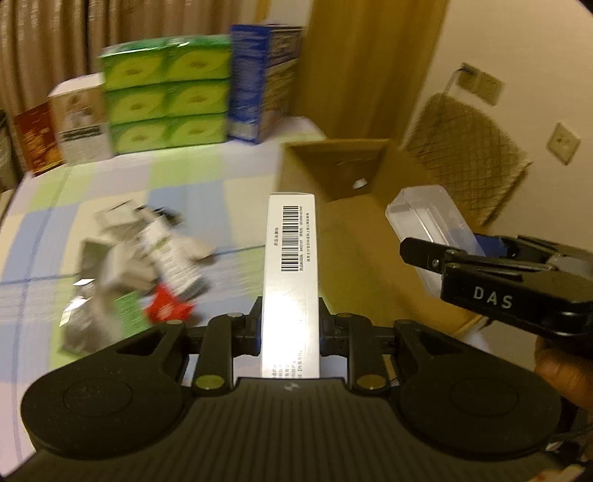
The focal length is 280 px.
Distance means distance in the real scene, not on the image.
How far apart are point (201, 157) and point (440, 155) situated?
2.411 ft

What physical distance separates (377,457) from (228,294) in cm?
33.4

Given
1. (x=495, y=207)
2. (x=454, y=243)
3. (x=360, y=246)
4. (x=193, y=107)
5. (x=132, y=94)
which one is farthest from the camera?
(x=495, y=207)

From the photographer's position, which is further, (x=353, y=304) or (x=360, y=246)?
(x=353, y=304)

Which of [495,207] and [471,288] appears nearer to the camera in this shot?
[471,288]

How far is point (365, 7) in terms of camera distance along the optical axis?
56.7 cm

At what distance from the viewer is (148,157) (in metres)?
0.534

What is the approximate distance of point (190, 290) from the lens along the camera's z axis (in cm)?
32.5

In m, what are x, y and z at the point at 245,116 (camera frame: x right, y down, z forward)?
(-0.102, -0.267, 0.577)

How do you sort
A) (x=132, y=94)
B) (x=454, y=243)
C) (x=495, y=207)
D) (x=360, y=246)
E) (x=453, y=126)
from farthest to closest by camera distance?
(x=453, y=126) → (x=495, y=207) → (x=132, y=94) → (x=360, y=246) → (x=454, y=243)

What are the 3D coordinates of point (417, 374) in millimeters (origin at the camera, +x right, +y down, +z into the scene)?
(32, 36, 59)

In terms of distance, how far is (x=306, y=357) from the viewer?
99 millimetres

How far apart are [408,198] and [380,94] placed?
803 mm

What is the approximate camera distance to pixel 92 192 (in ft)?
1.433

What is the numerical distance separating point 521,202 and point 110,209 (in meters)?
1.004

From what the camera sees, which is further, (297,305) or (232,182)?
(232,182)

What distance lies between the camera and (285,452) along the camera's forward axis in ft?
0.130

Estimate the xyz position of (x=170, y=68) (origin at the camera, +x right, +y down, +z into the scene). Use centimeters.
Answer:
(-23.5, -32.5, 42.9)

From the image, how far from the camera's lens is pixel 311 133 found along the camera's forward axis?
716 mm

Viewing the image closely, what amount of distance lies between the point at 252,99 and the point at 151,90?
21.9cm

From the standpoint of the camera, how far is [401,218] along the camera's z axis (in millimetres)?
193

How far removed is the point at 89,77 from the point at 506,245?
73.7 cm

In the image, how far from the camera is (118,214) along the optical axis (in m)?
0.370
